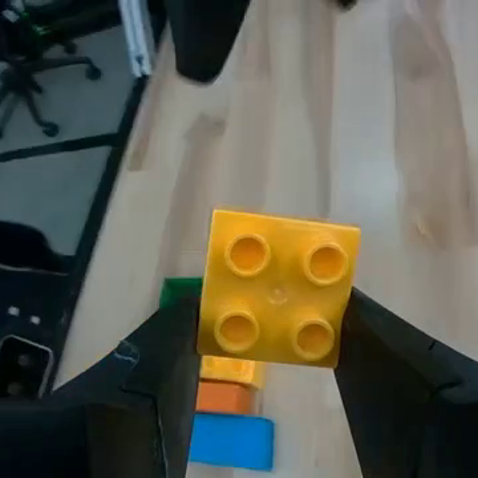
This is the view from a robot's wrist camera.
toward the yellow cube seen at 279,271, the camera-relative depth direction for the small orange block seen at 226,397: closer
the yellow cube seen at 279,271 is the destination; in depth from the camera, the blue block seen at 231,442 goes closer
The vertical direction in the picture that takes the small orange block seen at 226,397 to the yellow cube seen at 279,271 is up.
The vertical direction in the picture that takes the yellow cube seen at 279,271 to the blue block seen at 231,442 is down.
